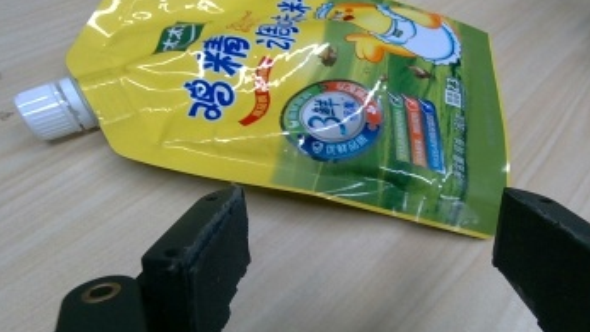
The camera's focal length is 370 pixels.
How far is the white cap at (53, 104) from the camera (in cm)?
13.5
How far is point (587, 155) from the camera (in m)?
0.186
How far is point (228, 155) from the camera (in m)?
0.144
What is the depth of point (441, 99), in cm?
16.4
